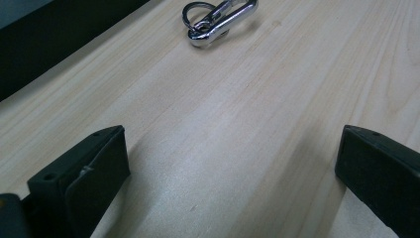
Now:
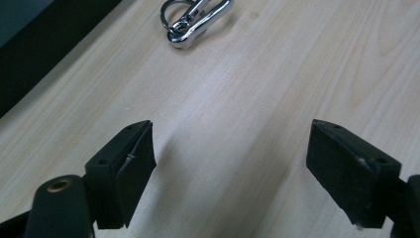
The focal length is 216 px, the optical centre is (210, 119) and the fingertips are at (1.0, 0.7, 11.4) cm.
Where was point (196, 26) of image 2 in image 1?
[218, 26]
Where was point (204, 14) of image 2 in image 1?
[226, 18]
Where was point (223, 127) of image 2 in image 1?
[245, 127]
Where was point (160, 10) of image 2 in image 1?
[182, 12]
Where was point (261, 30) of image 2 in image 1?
[284, 36]
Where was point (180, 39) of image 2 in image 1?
[201, 36]
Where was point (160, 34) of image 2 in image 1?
[181, 34]
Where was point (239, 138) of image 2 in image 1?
[264, 140]
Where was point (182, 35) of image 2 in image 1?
[203, 33]
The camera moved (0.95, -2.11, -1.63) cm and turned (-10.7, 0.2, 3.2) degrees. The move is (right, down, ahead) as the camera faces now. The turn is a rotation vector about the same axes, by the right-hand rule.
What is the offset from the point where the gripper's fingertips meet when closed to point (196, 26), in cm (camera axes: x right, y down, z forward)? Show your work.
Match in image 1: (218, 26)
Lens distortion: small
With the camera's turn undone = (218, 26) rotated by (10.7, -0.2, -3.2) degrees = (211, -27)
Disparity in y = -27 - 26 = -53 px
Pixels from centre = -27 - 119 = -146 px
Depth = (focal length · move down - pixels from centre · move ahead) / disparity = (216 · (-2.11) - (-146) · (-1.63)) / (-53) = (-455.76 - 237.98) / (-53) = -693.74 / (-53) = 13.1 cm
Right of the camera = (x - centre x) · depth / focal length = (196 - 210) · 13.1 / 216 = -0.8 cm
Down from the camera = (y - centre y) · depth / focal length = (26 - 119) · 13.1 / 216 = -5.6 cm
Offset = (right, down, depth) - fingertips = (-0.8, -5.6, 13.1) - (1.0, 0.7, 11.4) = (-1.8, -6.3, 1.7) cm
Between the fingers? no
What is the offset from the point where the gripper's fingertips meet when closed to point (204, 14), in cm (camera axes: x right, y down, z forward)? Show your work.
Match in image 1: (226, 18)
Lens distortion: small
With the camera's turn undone = (226, 18) rotated by (10.7, -0.2, -3.2) degrees = (220, -37)
Disparity in y = -37 - 14 = -51 px
Pixels from centre = -37 - 119 = -156 px
Depth = (focal length · move down - pixels from centre · move ahead) / disparity = (216 · (-2.11) - (-156) · (-1.63)) / (-51) = (-455.76 - 254.28) / (-51) = -710.04 / (-51) = 13.9 cm
Right of the camera = (x - centre x) · depth / focal length = (204 - 210) · 13.9 / 216 = -0.4 cm
Down from the camera = (y - centre y) · depth / focal length = (14 - 119) · 13.9 / 216 = -6.8 cm
Offset = (right, down, depth) - fingertips = (-0.4, -6.8, 13.9) - (1.0, 0.7, 11.4) = (-1.4, -7.5, 2.5) cm
Between the fingers? no
